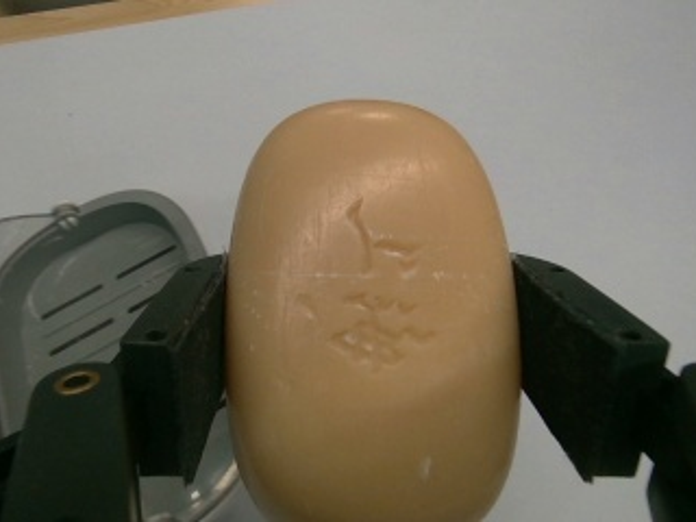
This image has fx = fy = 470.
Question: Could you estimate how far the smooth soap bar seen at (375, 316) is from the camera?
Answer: 78mm.

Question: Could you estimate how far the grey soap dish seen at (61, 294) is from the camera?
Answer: 174mm.

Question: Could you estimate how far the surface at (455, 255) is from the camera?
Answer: 83mm.

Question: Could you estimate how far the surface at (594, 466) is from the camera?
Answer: 73mm.

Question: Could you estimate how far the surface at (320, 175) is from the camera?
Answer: 84mm.

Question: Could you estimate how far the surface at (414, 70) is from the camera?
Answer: 345mm.

